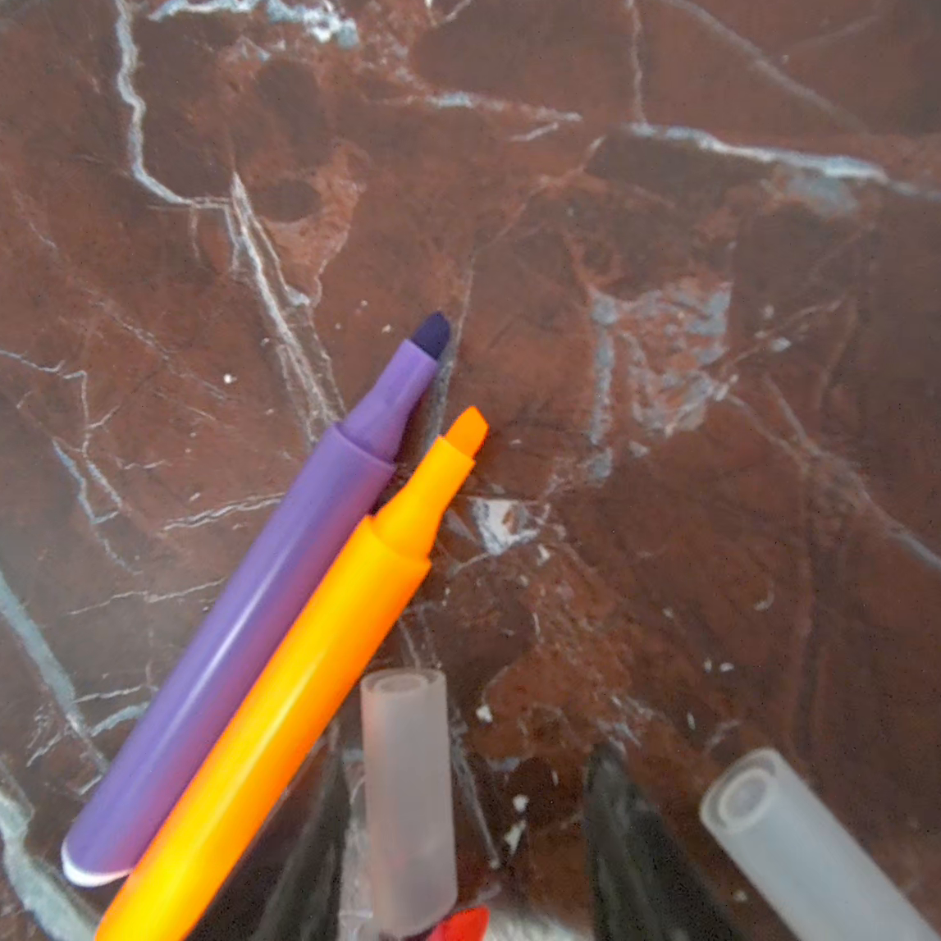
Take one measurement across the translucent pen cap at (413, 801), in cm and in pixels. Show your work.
Actual size ≈ 1.5 cm
Opposite edges: (366, 804), (453, 800)
Apparent size = √((453 − 366)² + (804 − 800)²) = 87 px
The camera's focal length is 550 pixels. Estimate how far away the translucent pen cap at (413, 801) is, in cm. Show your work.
Distance = focal length × actual size ÷ apparent size = 550 × 1.5 ÷ 87 = 9.5 cm
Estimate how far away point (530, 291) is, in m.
0.106
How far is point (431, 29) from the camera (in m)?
0.114
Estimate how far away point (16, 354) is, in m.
0.137
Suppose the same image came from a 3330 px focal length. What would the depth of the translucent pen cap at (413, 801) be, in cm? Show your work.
Distance = focal length × actual size ÷ apparent size = 3330 × 1.5 ÷ 87 = 57.4 cm
